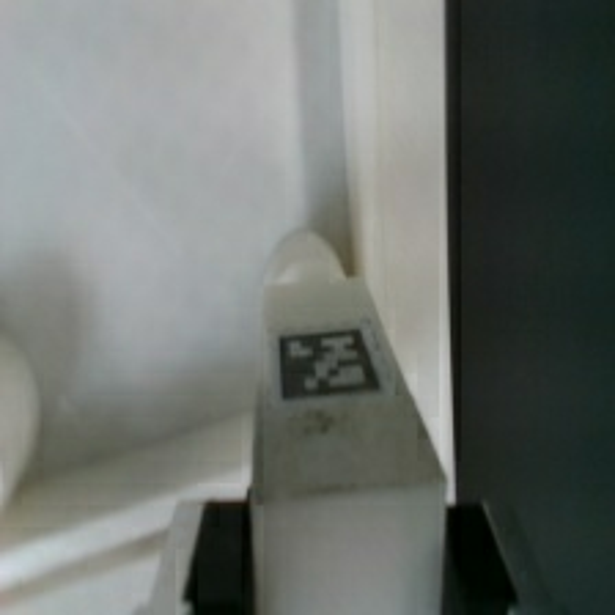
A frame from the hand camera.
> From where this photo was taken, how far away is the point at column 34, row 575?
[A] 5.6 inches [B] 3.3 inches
[A] 5.6 inches
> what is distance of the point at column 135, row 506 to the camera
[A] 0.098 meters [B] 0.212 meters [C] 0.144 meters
[C] 0.144 meters
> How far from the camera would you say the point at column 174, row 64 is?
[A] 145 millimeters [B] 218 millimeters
[A] 145 millimeters
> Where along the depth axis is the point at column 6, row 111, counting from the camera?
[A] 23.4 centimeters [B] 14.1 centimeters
[B] 14.1 centimeters
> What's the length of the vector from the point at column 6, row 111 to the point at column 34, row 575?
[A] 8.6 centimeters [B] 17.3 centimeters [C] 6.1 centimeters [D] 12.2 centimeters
[A] 8.6 centimeters
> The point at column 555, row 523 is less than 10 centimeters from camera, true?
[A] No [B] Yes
[A] No
